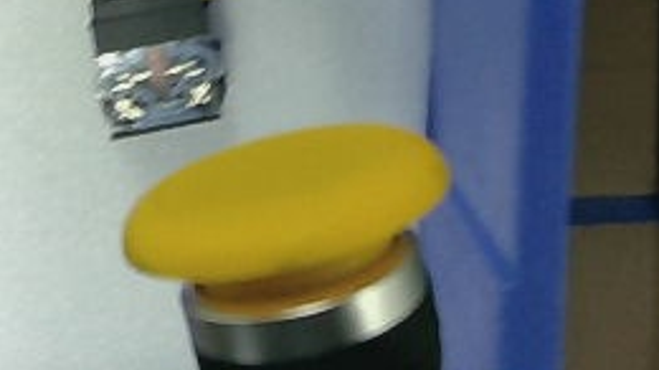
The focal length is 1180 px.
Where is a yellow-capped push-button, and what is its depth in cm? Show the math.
Pixel: (313, 204)
Endpoints: (125, 232), (446, 186)
Span in the image = sqrt((446 - 125)**2 + (232 - 186)**2) = 324 px
True span ~ 4.1 cm
Depth = focal length * true span / span in the image = 1180 * 4.1 / 324 = 14.9 cm
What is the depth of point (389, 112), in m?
0.367
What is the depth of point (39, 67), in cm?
36.0
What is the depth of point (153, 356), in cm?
37.5
